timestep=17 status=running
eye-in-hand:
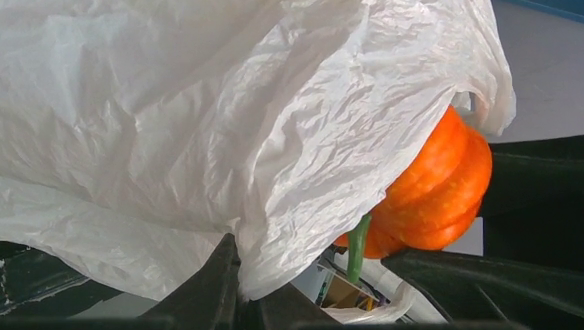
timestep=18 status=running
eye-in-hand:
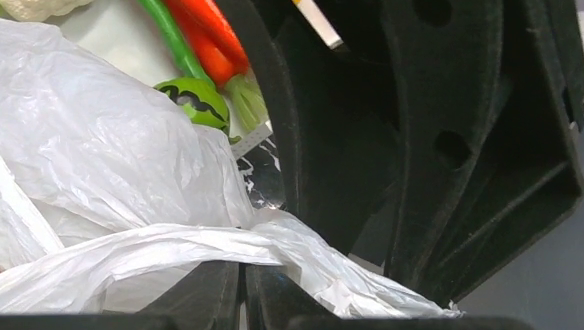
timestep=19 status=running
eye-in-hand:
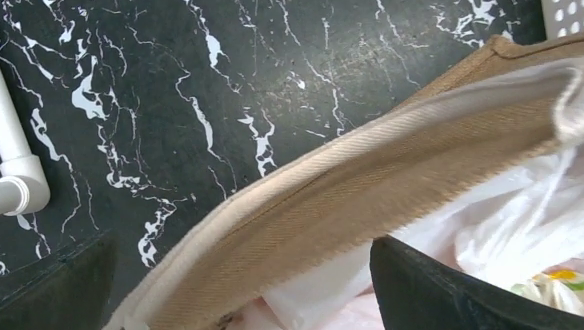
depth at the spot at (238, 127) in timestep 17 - 4.8 inches
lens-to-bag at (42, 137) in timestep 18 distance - 6.7 inches
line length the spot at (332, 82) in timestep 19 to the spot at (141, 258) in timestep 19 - 9.3 inches
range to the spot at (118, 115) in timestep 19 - 15.2 inches
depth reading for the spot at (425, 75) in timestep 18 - 3.8 inches
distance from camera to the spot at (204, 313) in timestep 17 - 3.0 inches
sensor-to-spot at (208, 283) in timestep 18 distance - 3.7 inches
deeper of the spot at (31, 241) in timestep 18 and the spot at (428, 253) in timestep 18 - the spot at (31, 241) in timestep 18
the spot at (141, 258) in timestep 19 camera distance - 15.3 inches
